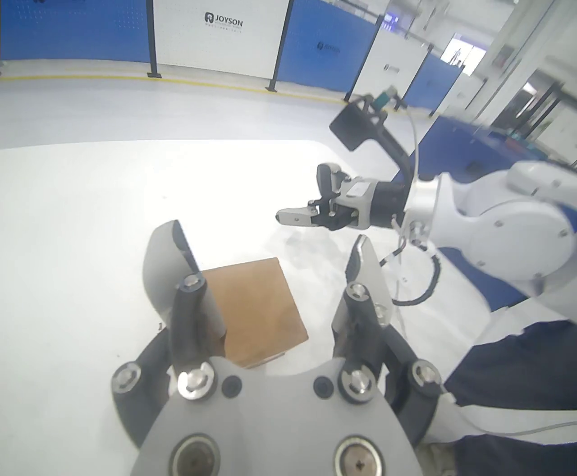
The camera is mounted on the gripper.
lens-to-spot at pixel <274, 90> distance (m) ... 3.03
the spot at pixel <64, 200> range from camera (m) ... 0.29
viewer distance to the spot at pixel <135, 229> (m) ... 0.30
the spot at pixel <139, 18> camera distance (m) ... 1.91
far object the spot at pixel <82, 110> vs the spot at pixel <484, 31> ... spot at pixel <484, 31>
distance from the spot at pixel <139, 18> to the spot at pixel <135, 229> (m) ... 2.94
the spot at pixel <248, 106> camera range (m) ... 2.48
